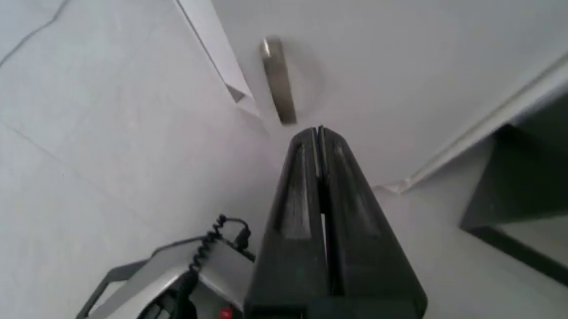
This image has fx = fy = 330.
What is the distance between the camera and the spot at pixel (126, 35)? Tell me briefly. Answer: I'd say 119.6 cm.
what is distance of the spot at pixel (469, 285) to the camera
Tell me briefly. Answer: 90.7 cm or so.
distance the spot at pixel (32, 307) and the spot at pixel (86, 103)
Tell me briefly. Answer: Straight line: 66.8 cm.
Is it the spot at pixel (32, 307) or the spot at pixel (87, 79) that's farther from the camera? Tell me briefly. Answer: The spot at pixel (87, 79) lies farther out.
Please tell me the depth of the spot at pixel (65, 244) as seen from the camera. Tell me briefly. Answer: It's 105.2 cm away.
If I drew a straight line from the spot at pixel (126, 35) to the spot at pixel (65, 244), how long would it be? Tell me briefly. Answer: That's roughly 74.5 cm.
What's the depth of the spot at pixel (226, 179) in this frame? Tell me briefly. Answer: I'd estimate 103.4 cm.
